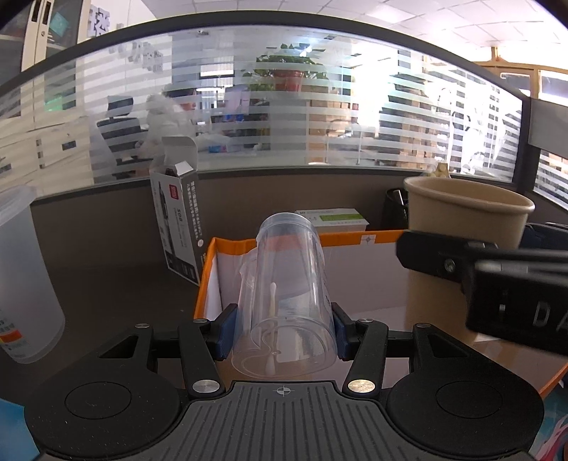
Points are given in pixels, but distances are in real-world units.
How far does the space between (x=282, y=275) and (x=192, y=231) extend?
20.1cm

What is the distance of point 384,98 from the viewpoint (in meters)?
0.314

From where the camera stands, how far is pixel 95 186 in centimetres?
29.5

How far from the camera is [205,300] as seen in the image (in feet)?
0.536

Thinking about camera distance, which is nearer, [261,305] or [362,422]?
[362,422]

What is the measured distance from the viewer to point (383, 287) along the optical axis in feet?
0.865

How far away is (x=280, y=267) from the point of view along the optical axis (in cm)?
12.0

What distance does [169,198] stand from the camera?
276 millimetres

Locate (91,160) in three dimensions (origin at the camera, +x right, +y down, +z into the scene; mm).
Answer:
(-268, -117, 282)

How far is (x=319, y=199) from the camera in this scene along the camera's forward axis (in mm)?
365

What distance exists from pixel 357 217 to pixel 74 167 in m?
0.414

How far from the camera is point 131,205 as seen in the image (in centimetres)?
31.5

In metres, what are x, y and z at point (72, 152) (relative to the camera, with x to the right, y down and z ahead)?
(-0.301, -0.131, 0.268)

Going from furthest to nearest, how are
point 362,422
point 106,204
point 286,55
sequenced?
point 106,204 > point 286,55 > point 362,422

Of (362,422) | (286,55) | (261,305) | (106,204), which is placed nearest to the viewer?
(362,422)

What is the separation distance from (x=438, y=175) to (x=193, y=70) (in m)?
0.399

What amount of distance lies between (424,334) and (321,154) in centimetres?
30.3

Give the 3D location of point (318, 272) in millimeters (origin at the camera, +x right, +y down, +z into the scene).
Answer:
(16, 14, 126)

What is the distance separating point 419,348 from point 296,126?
12.19 inches

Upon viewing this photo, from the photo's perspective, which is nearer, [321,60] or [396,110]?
[321,60]

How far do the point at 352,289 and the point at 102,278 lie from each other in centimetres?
34.7

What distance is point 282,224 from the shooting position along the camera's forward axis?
144 millimetres

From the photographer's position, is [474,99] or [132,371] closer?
[132,371]
